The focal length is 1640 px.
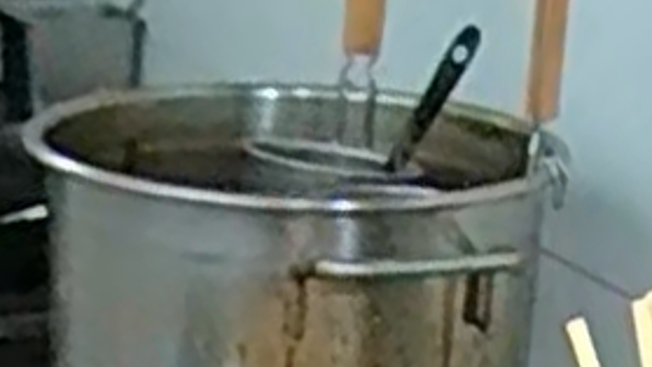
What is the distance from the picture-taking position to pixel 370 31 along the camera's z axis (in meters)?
1.09

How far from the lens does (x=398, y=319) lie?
867 mm

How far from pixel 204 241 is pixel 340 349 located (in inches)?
3.64

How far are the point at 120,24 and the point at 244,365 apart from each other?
94.7 centimetres

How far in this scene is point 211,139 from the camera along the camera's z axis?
1072 mm

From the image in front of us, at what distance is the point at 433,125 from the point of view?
3.287 feet

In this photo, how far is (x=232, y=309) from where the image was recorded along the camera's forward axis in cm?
88.8

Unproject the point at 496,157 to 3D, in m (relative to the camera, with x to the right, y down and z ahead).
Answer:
(0.107, -0.016, 1.030)

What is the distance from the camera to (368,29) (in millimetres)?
1086

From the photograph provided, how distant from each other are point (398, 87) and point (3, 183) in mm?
722

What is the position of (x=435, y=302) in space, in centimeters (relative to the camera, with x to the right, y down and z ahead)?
(5.8, 6.3, 87.1)

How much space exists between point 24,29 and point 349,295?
90.6cm

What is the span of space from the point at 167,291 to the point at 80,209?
0.07m

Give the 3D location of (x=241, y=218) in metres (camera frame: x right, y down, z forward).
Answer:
(-0.043, 0.018, 0.864)

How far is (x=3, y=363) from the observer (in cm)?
127.6

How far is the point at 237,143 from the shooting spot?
3.518 ft

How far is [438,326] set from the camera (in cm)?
87.8
